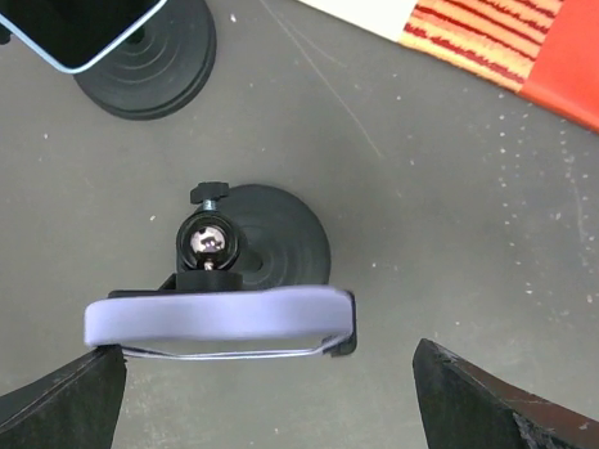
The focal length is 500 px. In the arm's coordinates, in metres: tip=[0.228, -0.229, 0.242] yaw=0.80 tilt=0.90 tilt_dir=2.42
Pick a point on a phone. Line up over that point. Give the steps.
Phone: pixel (72, 23)
Where the gripper would land: (266, 356)
Error right in the image ≈ -0.100 m
Error up in the image ≈ 0.151 m
Image right, in the arm's axes = (cos(yaw), sin(yaw)) = (cos(0.80), sin(0.80)) = (0.697, 0.717)
Image up, in the arm's axes = (-sin(yaw), cos(yaw)) = (-0.717, 0.697)
Move = error right · image right + error up · image up = -0.100 · (0.697, 0.717) + 0.151 · (-0.717, 0.697) = (-0.178, 0.034) m
Target = tip + move = (0.228, -0.229) + (-0.178, 0.034) = (0.050, -0.195) m
Length of the move = √((-0.178)² + 0.034²) = 0.181 m
Lined up before the move (within 0.02 m)? 0.181 ≥ 0.02, so no
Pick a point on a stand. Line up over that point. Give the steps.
Stand: pixel (156, 72)
Where the gripper would land: (266, 356)
Error right in the image ≈ -0.096 m
Error up in the image ≈ 0.183 m
Image right, in the arm's axes = (cos(yaw), sin(yaw)) = (cos(0.80), sin(0.80)) = (0.697, 0.717)
Image up, in the arm's axes = (-sin(yaw), cos(yaw)) = (-0.717, 0.697)
Move = error right · image right + error up · image up = -0.096 · (0.697, 0.717) + 0.183 · (-0.717, 0.697) = (-0.198, 0.059) m
Target = tip + move = (0.228, -0.229) + (-0.198, 0.059) = (0.030, -0.170) m
Length of the move = √((-0.198)² + 0.059²) = 0.207 m
Lined up before the move (within 0.02 m)? 0.207 ≥ 0.02, so no
